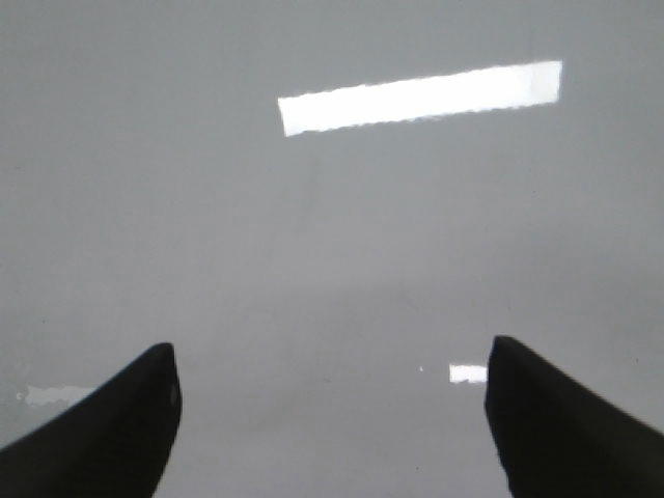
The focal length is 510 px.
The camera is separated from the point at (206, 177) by 36.2cm.
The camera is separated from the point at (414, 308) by 33.1cm.
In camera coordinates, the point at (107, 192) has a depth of 36.9cm.
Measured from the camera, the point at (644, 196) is 32.7cm away.
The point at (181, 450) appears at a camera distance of 33.3cm.
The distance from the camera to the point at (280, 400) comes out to 33.1cm.
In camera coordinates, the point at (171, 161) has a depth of 36.7cm.
